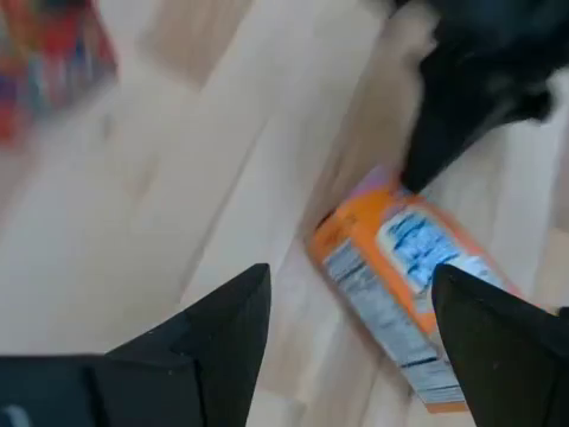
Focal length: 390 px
Taking 120 mm as the threshold, is the spot at pixel column 545, row 313 beyond it from the camera? Write 1 for yes and 0 for no.
0
Taking 200 mm as the threshold, is the spot at pixel column 468, row 386 beyond it from the camera? Write 1 for yes and 0 for no.
0
Taking 30 mm as the threshold, is the spot at pixel column 530, row 310 beyond it from the camera? Write 1 for yes and 0 for no.
1
